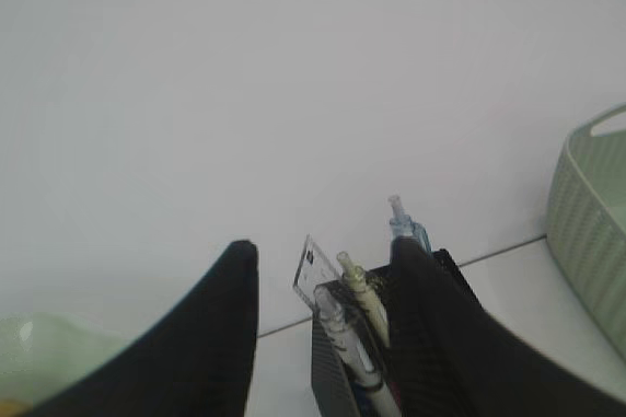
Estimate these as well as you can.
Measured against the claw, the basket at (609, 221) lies right.
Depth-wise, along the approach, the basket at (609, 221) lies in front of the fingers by 17.2 centimeters.
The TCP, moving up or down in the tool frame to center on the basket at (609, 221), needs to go 8.4 centimeters down.
